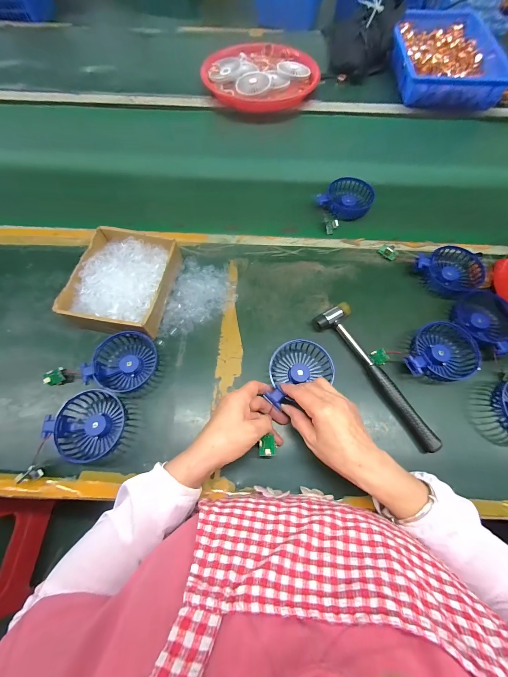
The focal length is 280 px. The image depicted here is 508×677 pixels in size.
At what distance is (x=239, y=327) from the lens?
44.9cm

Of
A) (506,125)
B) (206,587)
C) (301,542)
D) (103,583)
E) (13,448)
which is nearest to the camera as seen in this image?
(206,587)

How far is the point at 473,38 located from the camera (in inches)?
28.43

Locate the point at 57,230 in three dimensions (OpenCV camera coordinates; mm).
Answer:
(-357, -196, 501)

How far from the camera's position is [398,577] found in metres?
0.217

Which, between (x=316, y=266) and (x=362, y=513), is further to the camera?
(x=316, y=266)

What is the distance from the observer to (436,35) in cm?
74.3

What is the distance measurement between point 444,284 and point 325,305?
0.660 ft

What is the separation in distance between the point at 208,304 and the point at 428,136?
2.159 ft

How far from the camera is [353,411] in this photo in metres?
0.323

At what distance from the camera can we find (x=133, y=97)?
0.678m

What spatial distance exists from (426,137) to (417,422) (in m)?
0.663

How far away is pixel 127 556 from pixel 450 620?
10.93 inches

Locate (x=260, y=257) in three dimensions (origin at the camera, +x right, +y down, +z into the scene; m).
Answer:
(0.012, -0.145, 0.496)

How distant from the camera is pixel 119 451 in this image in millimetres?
379

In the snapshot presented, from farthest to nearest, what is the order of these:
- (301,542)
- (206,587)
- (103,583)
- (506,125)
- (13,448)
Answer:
(506,125) > (13,448) > (103,583) > (301,542) > (206,587)

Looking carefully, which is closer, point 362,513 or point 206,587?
point 206,587

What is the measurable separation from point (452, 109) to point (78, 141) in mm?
843

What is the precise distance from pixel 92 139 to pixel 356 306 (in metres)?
0.661

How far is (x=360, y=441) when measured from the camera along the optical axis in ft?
0.998

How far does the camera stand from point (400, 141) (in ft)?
2.131

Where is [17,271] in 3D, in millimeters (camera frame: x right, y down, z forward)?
(-391, -111, 458)

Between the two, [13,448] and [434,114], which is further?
[434,114]
